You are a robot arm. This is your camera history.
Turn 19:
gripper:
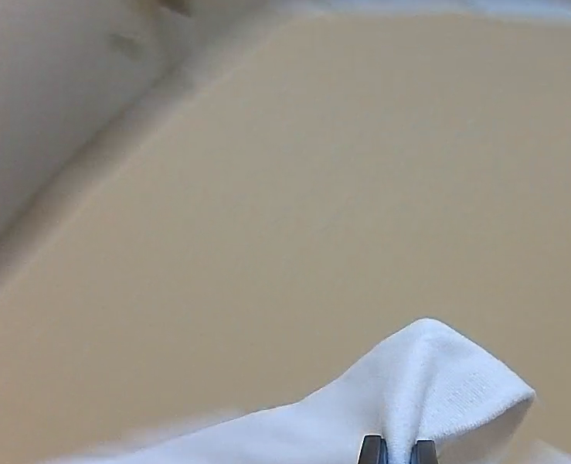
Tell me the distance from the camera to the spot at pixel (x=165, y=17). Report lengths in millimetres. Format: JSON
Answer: {"result_mm": 1962}
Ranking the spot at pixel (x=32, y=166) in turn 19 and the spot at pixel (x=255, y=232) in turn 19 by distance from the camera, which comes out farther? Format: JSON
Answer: {"result": "spot at pixel (x=32, y=166) in turn 19"}
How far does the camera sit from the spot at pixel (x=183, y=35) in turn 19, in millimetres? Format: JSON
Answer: {"result_mm": 2037}
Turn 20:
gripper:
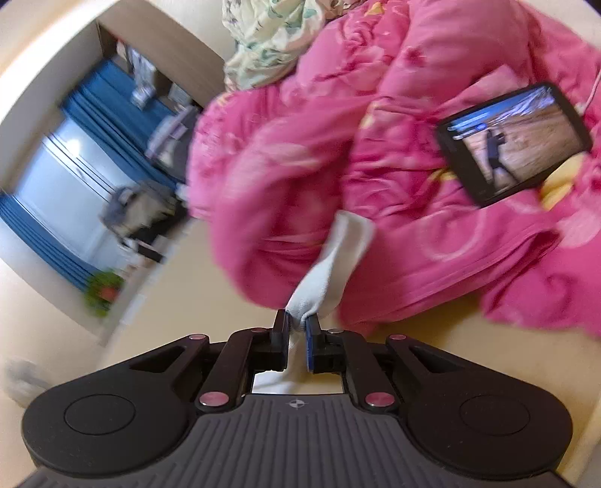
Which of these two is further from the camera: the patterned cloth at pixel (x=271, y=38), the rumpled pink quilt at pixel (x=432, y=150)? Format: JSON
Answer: {"result": "patterned cloth"}
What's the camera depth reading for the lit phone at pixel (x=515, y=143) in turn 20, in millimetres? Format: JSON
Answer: {"result_mm": 153}
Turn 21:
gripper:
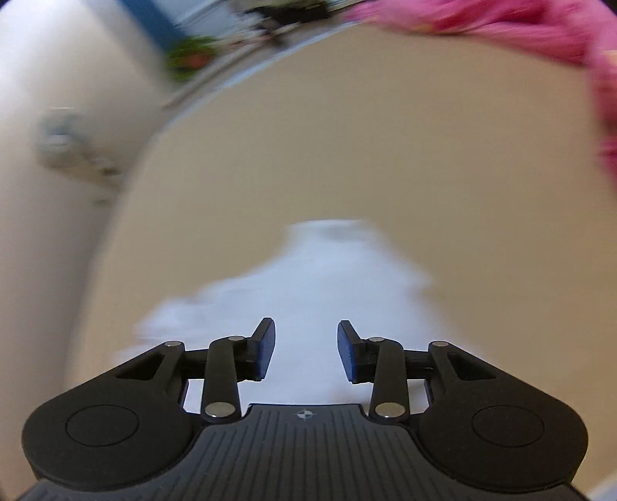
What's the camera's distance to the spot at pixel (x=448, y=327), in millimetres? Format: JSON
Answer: {"result_mm": 215}
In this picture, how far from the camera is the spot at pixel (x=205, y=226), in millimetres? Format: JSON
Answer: {"result_mm": 462}
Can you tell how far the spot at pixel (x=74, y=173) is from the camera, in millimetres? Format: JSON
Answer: {"result_mm": 1466}
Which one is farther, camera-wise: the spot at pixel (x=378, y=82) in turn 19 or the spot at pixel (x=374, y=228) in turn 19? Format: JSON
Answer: {"result": "spot at pixel (x=378, y=82) in turn 19"}
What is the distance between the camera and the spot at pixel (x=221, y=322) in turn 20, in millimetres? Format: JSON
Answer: {"result_mm": 413}
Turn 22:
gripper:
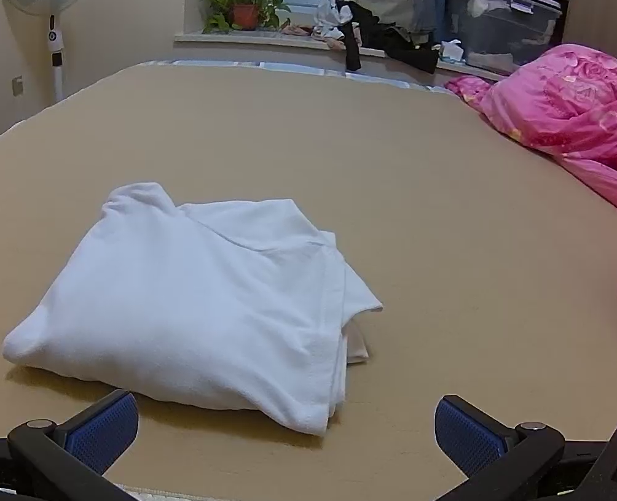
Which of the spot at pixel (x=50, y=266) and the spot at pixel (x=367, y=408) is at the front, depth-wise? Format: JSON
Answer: {"result": "spot at pixel (x=367, y=408)"}
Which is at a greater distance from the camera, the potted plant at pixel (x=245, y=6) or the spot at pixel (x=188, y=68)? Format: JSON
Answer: {"result": "potted plant at pixel (x=245, y=6)"}
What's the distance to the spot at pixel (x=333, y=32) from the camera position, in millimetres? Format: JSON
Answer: {"result_mm": 2016}
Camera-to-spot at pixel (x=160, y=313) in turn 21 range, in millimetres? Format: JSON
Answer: {"result_mm": 398}
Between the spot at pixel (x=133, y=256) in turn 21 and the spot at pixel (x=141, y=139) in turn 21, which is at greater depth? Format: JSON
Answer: {"result": "spot at pixel (x=141, y=139) in turn 21"}
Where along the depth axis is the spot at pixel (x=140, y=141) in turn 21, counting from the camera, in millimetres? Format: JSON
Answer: {"result_mm": 1681}
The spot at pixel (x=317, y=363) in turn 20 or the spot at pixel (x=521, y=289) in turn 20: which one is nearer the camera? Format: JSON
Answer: {"result": "spot at pixel (x=317, y=363) in turn 20"}
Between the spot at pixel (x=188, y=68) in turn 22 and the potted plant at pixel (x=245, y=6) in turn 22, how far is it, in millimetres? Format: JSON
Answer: {"result_mm": 986}
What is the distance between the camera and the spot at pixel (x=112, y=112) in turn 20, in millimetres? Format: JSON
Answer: {"result_mm": 1706}
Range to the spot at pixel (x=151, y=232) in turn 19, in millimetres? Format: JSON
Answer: {"result_mm": 639}
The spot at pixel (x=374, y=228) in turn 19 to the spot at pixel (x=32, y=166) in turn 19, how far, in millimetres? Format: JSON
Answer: {"result_mm": 1453}
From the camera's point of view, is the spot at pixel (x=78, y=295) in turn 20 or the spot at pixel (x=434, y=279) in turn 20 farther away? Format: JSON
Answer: {"result": "spot at pixel (x=78, y=295) in turn 20"}
